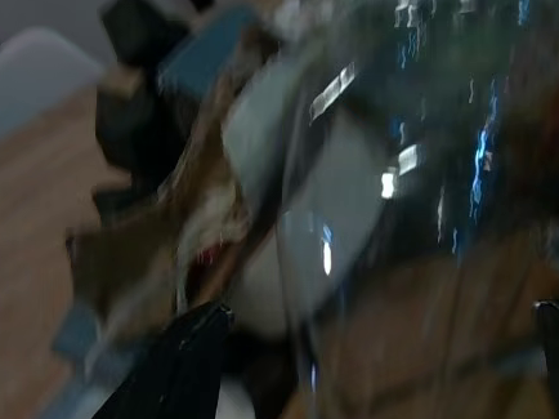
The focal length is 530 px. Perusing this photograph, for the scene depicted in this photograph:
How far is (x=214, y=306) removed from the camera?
0.102m

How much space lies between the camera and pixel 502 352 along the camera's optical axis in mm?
119

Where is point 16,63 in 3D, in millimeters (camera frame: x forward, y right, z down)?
(847, -399, -220)

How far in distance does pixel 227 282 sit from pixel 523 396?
0.082 meters

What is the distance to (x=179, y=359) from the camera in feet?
0.270

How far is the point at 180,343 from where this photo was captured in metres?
0.086

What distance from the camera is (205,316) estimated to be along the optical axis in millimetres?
97

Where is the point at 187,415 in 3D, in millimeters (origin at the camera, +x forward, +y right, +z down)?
(81, -14, 32)

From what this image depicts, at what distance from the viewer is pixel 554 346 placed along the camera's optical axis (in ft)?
0.306

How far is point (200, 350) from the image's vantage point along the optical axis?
3.47 inches

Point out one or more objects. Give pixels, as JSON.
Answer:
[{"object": "clear plastic bottle", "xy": [428, 197]}]

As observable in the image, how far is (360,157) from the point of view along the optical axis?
0.414 feet
